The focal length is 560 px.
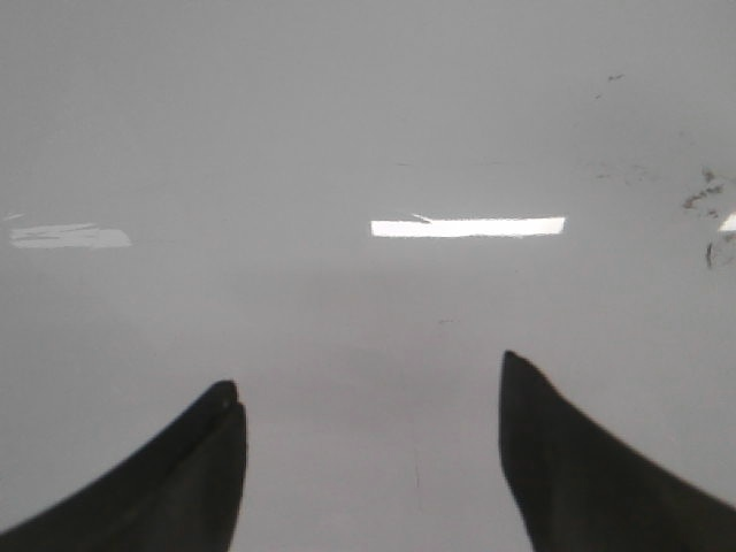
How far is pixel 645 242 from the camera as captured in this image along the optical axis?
345 mm

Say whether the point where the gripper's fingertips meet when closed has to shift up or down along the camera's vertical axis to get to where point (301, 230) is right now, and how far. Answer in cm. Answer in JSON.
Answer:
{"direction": "up", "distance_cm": 5.3}

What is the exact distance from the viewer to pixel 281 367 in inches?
14.42

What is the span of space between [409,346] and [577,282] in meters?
0.110

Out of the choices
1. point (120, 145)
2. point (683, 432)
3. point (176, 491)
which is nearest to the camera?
point (176, 491)

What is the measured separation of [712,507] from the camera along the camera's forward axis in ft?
0.223

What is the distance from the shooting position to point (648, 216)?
346 mm

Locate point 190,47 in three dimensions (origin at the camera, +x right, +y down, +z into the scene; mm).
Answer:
(-114, -141, 373)

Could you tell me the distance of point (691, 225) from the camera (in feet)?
1.126

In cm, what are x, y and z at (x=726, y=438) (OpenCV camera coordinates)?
(21.4, 10.4, 33.7)

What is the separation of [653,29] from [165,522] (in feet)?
1.252

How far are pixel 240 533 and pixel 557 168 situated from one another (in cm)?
30.8

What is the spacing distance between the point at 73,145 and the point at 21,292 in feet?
0.344

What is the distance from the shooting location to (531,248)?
1.153ft

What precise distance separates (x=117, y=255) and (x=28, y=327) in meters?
0.079

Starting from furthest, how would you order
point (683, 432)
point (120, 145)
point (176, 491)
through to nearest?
1. point (120, 145)
2. point (683, 432)
3. point (176, 491)

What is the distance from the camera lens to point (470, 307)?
354 mm

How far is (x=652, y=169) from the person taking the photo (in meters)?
0.346

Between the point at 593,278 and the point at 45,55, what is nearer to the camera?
the point at 593,278

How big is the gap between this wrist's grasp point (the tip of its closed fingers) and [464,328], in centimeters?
24.6

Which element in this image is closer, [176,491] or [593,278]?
[176,491]

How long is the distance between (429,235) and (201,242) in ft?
0.488

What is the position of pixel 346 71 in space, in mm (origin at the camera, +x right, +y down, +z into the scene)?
(-11, -122, 364)

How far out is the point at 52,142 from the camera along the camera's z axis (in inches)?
15.06

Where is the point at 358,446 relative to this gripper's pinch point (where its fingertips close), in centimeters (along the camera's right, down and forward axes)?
(-0.7, 8.5, 24.5)

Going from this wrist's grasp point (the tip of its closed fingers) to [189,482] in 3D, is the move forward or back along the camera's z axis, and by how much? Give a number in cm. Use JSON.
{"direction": "back", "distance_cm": 3.2}
